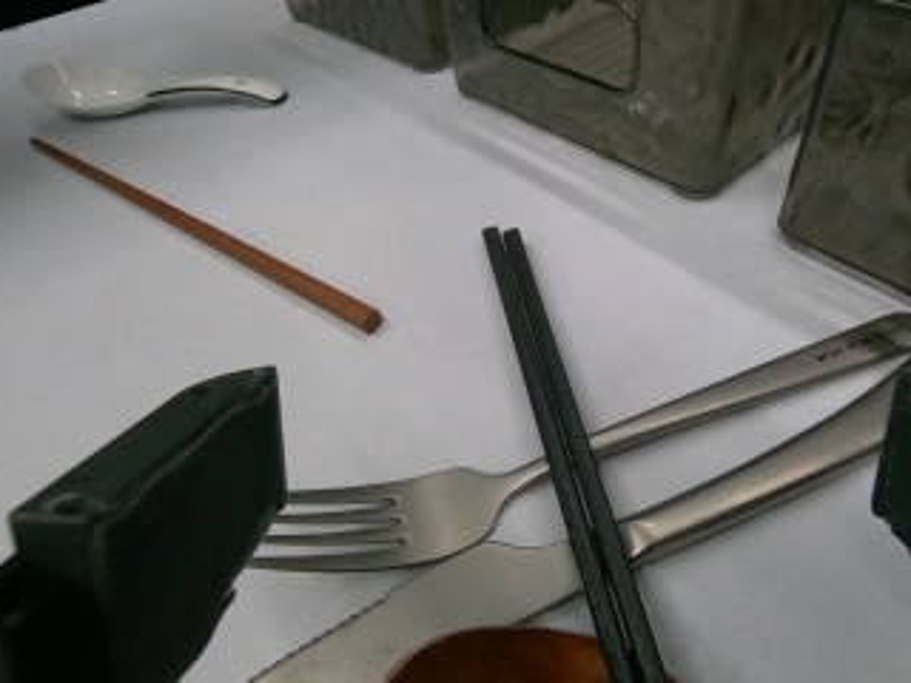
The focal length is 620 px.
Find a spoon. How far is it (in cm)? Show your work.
Pixel: (499, 653)
Opposite edges: (411, 654), (602, 654)
Apparent size = 602 - 411 = 191 px
Physical size ≈ 3.7 cm
Distance from the camera = focal length * physical size / apparent size = 620 * 3.7 / 191 = 12.0 cm
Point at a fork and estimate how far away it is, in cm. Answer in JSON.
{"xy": [417, 519], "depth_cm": 15.2}
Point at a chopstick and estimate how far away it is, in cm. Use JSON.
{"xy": [340, 305], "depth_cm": 20.3}
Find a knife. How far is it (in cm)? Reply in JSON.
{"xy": [491, 587], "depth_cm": 13.9}
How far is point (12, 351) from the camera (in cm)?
21.4
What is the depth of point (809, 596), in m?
0.131
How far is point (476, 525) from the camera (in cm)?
15.0
